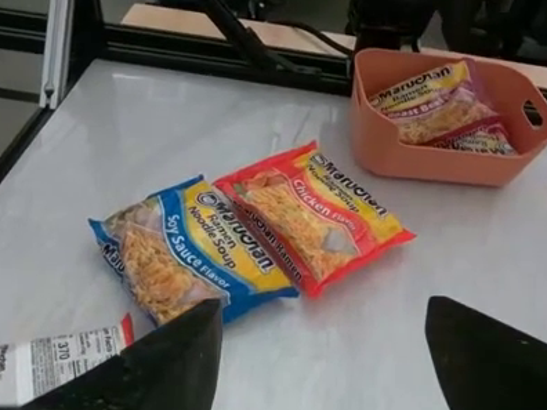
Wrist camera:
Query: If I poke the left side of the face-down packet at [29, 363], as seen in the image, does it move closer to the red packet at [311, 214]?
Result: yes
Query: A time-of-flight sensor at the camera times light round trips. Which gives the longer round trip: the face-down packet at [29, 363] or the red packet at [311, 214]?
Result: the red packet
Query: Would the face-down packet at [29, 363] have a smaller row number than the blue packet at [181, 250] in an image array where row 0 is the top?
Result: no
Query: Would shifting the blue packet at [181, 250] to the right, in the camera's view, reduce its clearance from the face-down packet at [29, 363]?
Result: no
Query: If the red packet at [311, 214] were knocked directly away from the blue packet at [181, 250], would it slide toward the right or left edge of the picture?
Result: right
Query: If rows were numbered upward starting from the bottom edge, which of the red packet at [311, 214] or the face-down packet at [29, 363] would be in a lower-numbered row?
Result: the face-down packet
